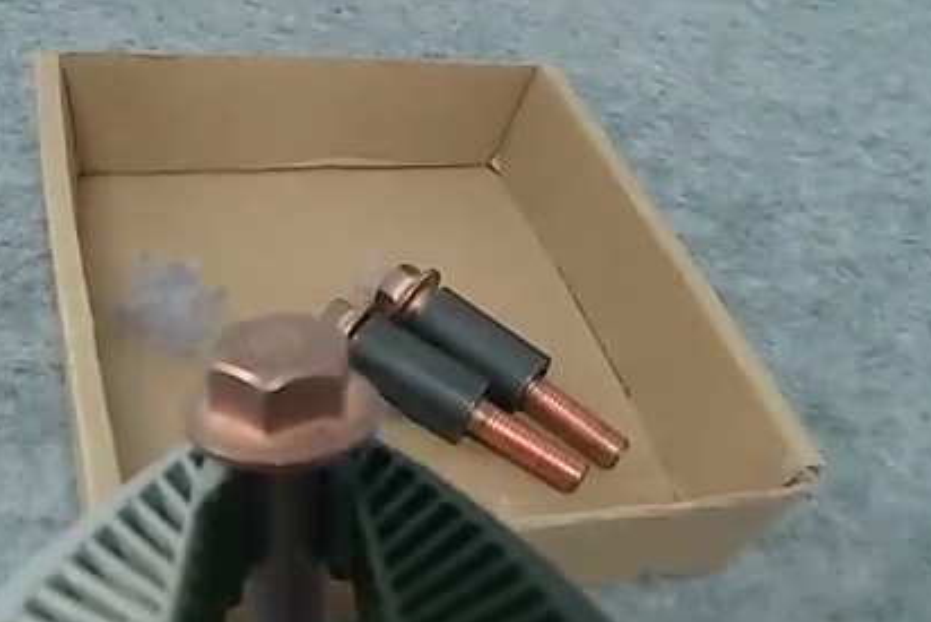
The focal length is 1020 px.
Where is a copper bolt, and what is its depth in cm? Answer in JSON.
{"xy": [281, 410], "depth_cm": 10.8}
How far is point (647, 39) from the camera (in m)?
0.40
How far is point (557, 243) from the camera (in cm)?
28.9
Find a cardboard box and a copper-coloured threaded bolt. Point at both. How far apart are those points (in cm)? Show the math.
Cardboard box: pixel (301, 175), depth ≈ 29.0 cm
Copper-coloured threaded bolt: pixel (498, 428), depth ≈ 23.0 cm
Difference in the image plane ≈ 8.3 cm
Depth difference = 29.0 − 23.0 = 6.0 cm
Straight-line distance = √(difference in the image plane² + depth difference²) = √(8.3² + 6.0²) = 10.2 cm
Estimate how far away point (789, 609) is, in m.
0.21
